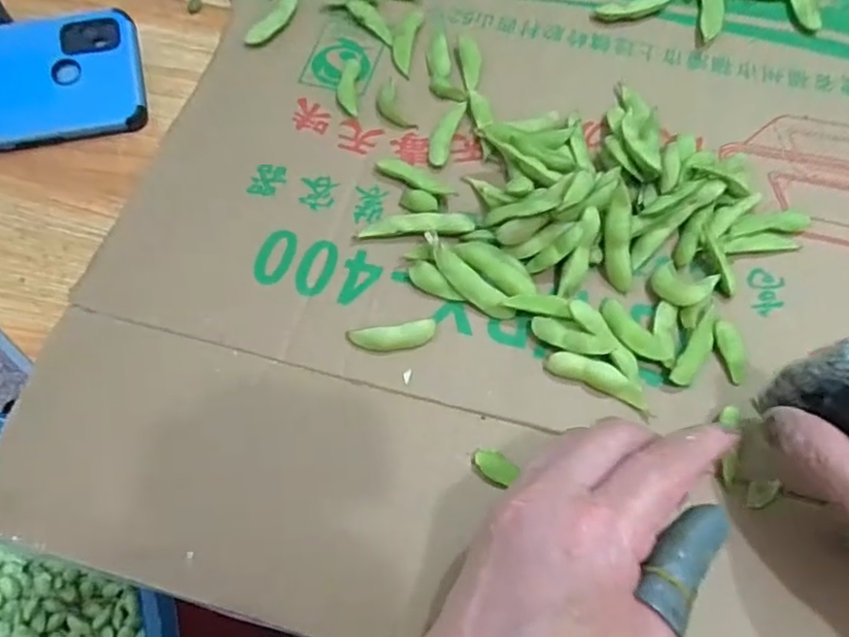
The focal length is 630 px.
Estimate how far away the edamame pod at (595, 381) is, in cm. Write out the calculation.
Edges: (543, 362), (650, 410)
Real size ~ 5.6 cm
Apparent size = sqrt((650 - 543)**2 + (410 - 362)**2) = 117 px
Depth = focal length * real size / apparent size = 630 * 5.6 / 117 = 30.2 cm
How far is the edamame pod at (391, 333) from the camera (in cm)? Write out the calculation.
Edges: (351, 343), (436, 331)
Real size ~ 4.3 cm
Apparent size = sqrt((436 - 351)**2 + (343 - 331)**2) = 86 px
Depth = focal length * real size / apparent size = 630 * 4.3 / 86 = 31.5 cm
